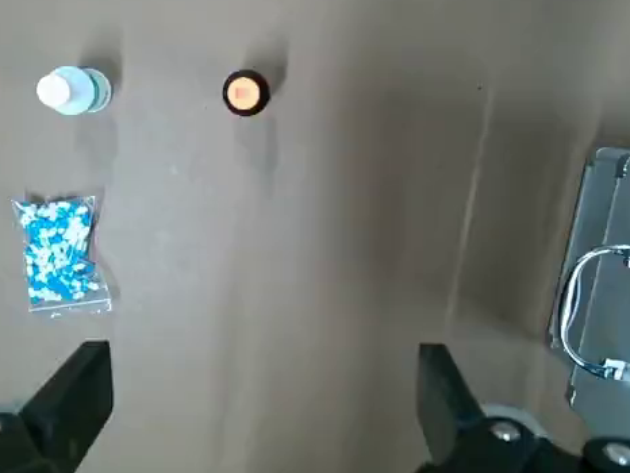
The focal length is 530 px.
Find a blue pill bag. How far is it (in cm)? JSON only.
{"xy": [64, 279], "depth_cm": 58.6}
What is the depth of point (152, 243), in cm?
59.0
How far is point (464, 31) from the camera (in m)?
0.563
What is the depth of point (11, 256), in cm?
58.7
